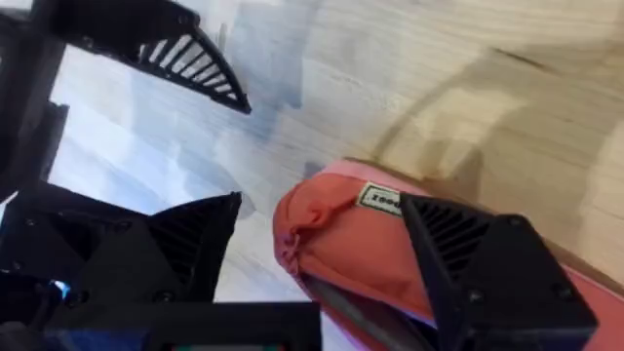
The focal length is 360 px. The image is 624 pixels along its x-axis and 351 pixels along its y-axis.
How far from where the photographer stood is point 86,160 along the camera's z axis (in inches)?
16.08

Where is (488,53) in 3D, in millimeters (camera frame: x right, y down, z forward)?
(103, -70, 213)

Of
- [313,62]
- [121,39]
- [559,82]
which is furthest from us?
[313,62]

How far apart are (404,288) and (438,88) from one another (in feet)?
0.422

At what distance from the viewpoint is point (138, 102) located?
1.160 feet

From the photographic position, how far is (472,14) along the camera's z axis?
213 mm

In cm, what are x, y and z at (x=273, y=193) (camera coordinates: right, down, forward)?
(-3.6, 1.9, 30.0)

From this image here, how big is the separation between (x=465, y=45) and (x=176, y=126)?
0.836 feet

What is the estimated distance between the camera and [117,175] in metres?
0.388

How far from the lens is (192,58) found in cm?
20.4

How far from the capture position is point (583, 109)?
19.6cm

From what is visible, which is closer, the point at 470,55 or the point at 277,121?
the point at 470,55

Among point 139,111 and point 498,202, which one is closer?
point 498,202

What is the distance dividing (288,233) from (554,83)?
17.1 cm

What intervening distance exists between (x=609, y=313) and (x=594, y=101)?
121 millimetres

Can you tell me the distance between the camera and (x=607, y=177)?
19.7 centimetres

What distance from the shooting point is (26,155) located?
7.65 inches

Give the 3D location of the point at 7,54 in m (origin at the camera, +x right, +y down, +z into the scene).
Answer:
(-0.137, -0.052, 0.158)

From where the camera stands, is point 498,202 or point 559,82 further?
point 498,202

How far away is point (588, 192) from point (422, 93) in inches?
4.34

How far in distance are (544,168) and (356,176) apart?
0.111 metres

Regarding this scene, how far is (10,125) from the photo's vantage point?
0.167 m

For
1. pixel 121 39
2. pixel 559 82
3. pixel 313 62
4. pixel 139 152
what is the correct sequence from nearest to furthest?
pixel 121 39 → pixel 559 82 → pixel 313 62 → pixel 139 152
